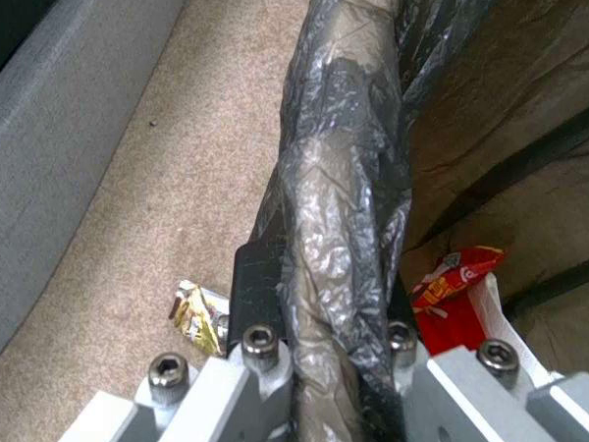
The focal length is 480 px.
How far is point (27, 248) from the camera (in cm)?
54.6
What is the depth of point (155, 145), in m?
0.69
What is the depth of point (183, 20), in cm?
82.1
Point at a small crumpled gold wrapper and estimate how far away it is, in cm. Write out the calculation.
Position in the image: (199, 314)
Edge pixels: (191, 341), (213, 293)
Span in the image = sqrt((213 - 191)^2 + (341 - 293)^2) = 53 px
Real span ≈ 5.4 cm
Depth = focal length * real span / span in the image = 480 * 5.4 / 53 = 48.9 cm
